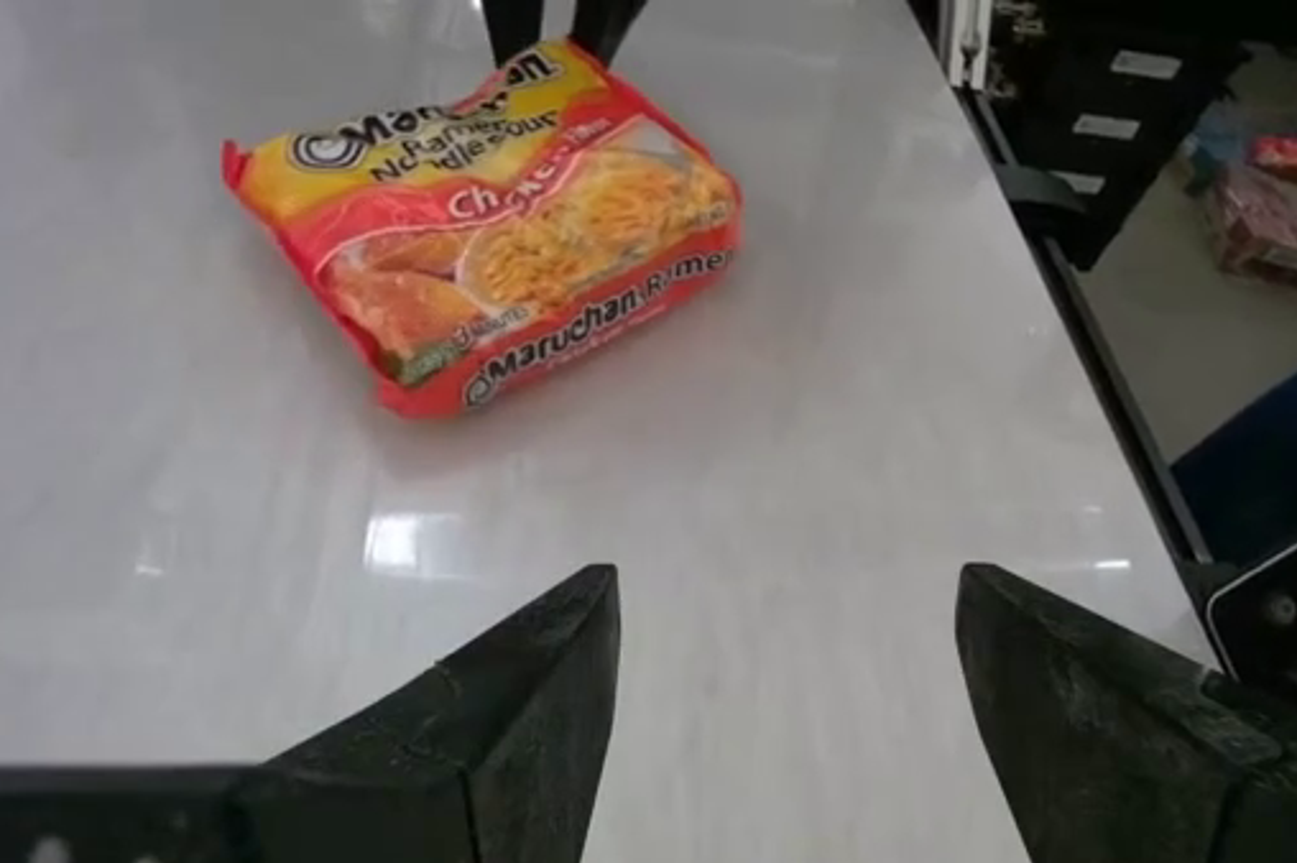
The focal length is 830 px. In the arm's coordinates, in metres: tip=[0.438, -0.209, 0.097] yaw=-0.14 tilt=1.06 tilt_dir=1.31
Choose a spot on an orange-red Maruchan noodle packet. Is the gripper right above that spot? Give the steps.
Orange-red Maruchan noodle packet: pixel (501, 220)
Where the gripper would land: (678, 823)
Gap right in the image: about -0.063 m
Gap up in the image: about 0.150 m
Image right, in the arm's axes = (cos(yaw), sin(yaw)) = (cos(-0.14), sin(-0.14)) = (0.990, -0.140)
Image up, in the arm's axes = (-sin(yaw), cos(yaw)) = (0.140, 0.990)
Move = gap right * image right + gap up * image up = -0.063 * (0.990, -0.140) + 0.150 * (0.140, 0.990) = (-0.041, 0.157) m
Target = tip + move = (0.438, -0.209) + (-0.041, 0.157) = (0.397, -0.052) m
Length of the move = sqrt((-0.041)^2 + 0.157^2) = 0.162 m
Lined up (within 0.02 m)? 0.162 >= 0.02, so no
